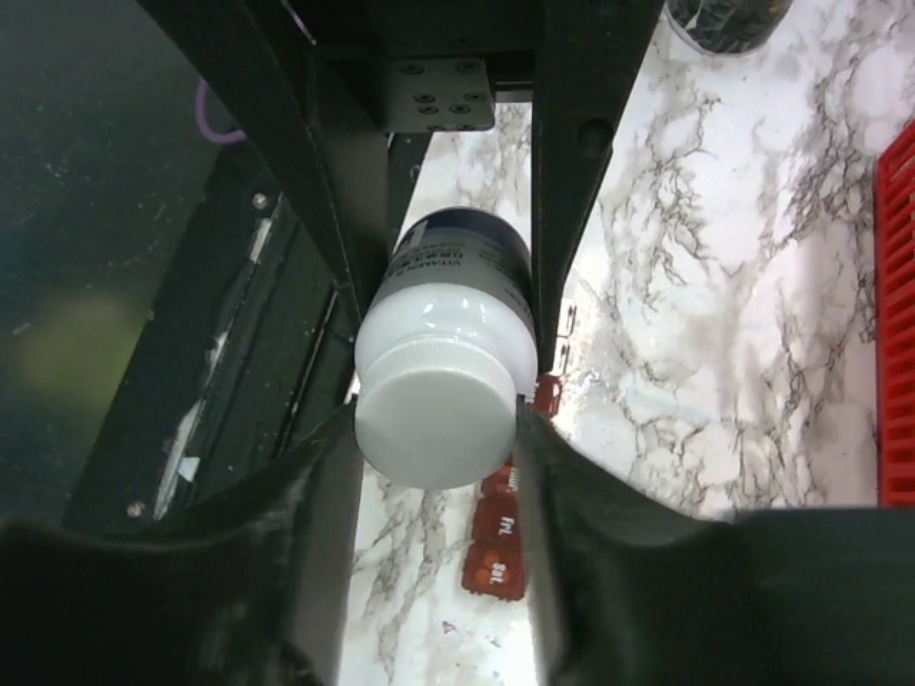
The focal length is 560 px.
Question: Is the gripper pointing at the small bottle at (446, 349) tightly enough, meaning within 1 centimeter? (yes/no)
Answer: no

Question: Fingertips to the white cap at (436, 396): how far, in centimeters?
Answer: 2.3 centimeters

